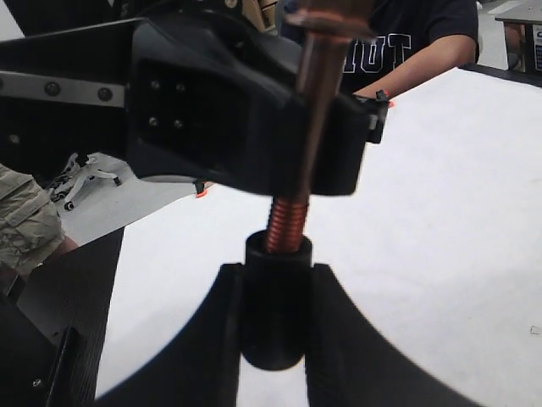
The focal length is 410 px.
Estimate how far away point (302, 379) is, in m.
0.317
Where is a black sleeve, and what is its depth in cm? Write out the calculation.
Pixel: (452, 17)
Opposite edges: (428, 21), (478, 21)
Size in the image = 478 - 428 = 50 px
True size ≈ 9.4 cm
Distance = focal length × true size / size in the image = 410 × 9.4 / 50 = 77.1 cm
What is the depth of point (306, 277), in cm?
10.6
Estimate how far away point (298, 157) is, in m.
0.097
